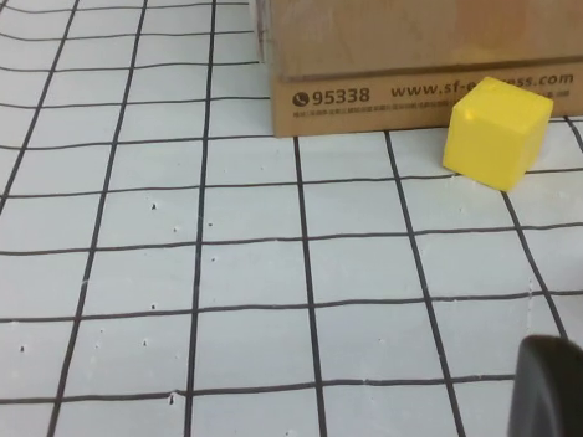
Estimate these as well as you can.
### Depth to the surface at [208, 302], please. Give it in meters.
~0.319 m

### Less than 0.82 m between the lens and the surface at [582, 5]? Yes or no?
yes

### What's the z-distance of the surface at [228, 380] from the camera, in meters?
~0.289 m

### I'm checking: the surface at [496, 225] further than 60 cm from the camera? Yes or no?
no

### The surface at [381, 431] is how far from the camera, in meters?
~0.271 m

